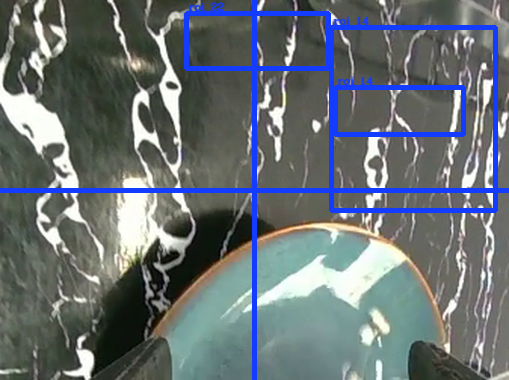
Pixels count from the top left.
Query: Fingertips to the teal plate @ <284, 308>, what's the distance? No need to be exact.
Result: 6 in
